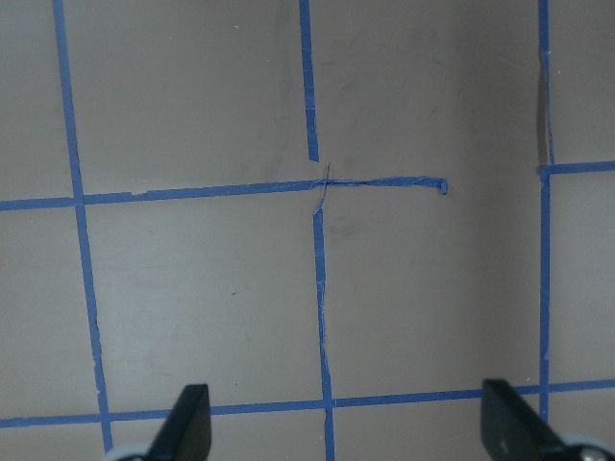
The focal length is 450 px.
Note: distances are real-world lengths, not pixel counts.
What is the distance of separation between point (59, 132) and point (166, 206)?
130 millimetres

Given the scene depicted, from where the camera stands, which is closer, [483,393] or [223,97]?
[483,393]

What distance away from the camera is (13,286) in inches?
18.39

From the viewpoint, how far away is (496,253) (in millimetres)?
469

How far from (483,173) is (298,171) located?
0.626ft

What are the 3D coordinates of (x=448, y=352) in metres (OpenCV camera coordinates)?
(0.151, 0.131, 0.481)

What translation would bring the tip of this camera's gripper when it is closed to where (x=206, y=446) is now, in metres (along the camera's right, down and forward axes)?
(-0.045, 0.010, -0.019)

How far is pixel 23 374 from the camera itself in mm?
478

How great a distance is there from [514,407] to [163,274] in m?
0.403

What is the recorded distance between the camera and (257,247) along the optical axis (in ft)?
1.529

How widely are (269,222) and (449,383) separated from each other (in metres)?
0.262

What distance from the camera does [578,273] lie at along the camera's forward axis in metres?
0.473

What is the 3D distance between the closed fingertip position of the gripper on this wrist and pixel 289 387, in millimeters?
344

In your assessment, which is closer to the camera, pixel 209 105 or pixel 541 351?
pixel 209 105

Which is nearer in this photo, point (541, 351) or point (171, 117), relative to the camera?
point (171, 117)

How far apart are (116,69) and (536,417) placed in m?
0.462

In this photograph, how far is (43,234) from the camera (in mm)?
461

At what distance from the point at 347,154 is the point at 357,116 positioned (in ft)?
0.127

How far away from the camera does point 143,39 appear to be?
44.0 cm

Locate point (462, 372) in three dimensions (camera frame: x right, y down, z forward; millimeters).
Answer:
(167, 152, 484)

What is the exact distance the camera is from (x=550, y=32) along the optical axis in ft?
1.454

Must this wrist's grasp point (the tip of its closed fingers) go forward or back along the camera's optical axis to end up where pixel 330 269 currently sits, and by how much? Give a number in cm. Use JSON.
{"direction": "forward", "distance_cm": 30.9}

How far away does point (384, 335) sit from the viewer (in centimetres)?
47.8

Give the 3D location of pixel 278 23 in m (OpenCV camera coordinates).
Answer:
(-0.030, -0.206, 0.440)

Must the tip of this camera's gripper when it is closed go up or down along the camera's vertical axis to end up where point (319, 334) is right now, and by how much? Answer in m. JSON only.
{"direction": "down", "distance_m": 0.052}
